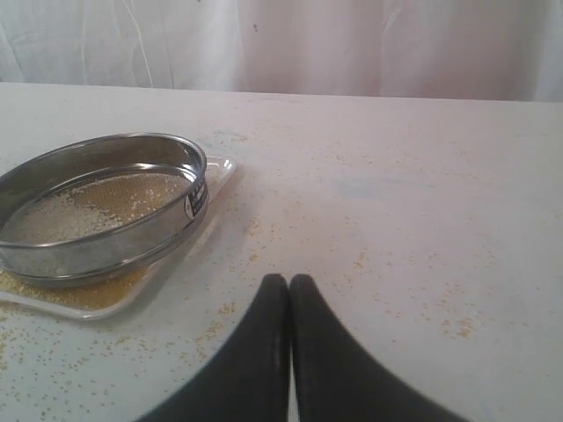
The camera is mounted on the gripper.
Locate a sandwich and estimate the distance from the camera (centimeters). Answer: No sandwich in this image
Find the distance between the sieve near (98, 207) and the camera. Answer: Approximately 45.0 centimeters
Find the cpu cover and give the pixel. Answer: Cpu cover not visible
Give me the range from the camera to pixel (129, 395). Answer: Approximately 28.1 centimeters
